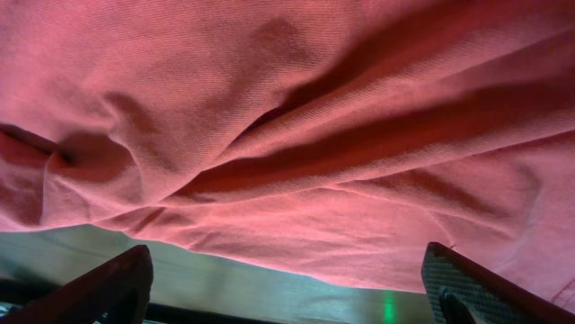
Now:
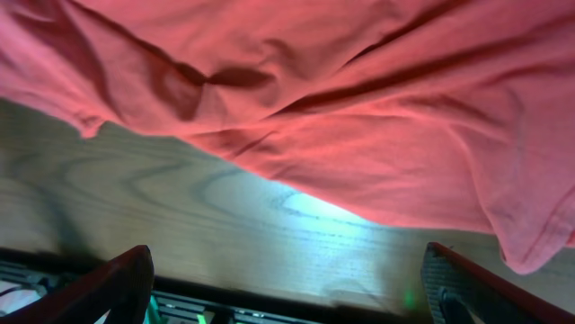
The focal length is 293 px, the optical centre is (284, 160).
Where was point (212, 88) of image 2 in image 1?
[51, 178]
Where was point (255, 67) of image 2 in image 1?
[108, 135]
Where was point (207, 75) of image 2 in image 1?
[53, 140]
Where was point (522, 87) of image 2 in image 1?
[543, 157]
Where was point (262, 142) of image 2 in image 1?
[165, 212]
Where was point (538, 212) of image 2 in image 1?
[546, 282]
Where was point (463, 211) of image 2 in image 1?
hidden
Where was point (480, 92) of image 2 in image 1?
[468, 163]
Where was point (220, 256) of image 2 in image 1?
[175, 291]
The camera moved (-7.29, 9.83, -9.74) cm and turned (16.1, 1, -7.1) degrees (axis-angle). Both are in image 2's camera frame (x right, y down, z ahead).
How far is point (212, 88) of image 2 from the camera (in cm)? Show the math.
Same point in image 1: (51, 178)
Lens distortion: small
Without the rotation = (51, 178) rotated by (-16.1, -1, 7.1) degrees = (26, 233)
Disparity in x = 26 - 212 = -186 px
Pixels from centre = 26 - 284 = -258 px
Depth = (focal length * move right - pixels from centre * move ahead) / disparity = (293 * (-7.29) - (-258) * (-9.74)) / (-186) = (-2135.97 - 2512.92) / (-186) = -4648.89 / (-186) = 25.0 cm
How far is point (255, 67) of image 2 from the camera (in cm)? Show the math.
Same point in image 1: (108, 135)
Lens distortion: small
Without the rotation = (108, 135) rotated by (-16.1, -1, 7.1) degrees = (99, 196)
Disparity in x = 99 - 255 = -156 px
Pixels from centre = 99 - 284 = -185 px
Depth = (focal length * move right - pixels from centre * move ahead) / disparity = (293 * (-7.29) - (-185) * (-9.74)) / (-156) = (-2135.97 - 1801.9) / (-156) = -3937.87 / (-156) = 25.2 cm
